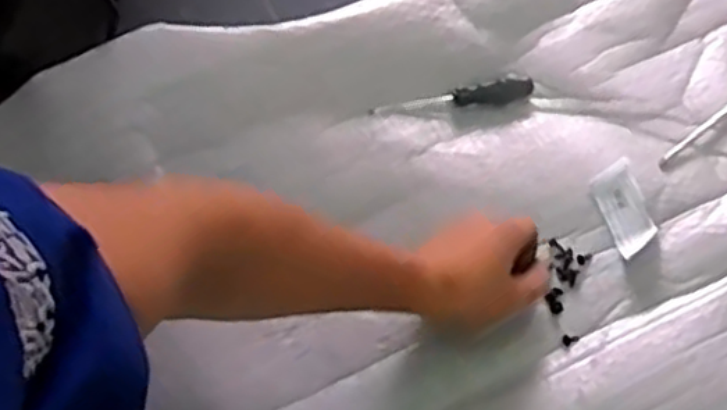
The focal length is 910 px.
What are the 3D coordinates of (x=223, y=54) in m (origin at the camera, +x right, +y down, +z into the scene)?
(-0.116, -0.125, 0.755)

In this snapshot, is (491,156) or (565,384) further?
(491,156)

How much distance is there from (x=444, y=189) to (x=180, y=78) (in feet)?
0.775

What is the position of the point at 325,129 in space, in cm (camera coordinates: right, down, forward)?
(-3.1, -6.3, 75.9)

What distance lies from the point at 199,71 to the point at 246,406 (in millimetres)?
273

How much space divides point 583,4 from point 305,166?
0.970 feet

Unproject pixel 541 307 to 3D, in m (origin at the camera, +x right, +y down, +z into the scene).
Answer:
(0.140, 0.081, 0.715)

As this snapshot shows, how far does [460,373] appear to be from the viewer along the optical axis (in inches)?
27.50

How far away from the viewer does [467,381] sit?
0.695 metres

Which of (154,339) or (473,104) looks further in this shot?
(473,104)

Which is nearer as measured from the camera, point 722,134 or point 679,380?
point 679,380

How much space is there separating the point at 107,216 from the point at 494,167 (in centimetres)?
41.0

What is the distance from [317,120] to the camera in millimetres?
760

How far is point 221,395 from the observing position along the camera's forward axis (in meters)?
0.681

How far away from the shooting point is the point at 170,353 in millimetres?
679

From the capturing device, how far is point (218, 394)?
681mm

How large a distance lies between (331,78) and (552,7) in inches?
8.41

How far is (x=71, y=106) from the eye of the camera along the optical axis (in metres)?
0.747

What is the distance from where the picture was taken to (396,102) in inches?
30.28

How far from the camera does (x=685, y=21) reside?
0.811 meters

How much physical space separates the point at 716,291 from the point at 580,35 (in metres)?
0.253
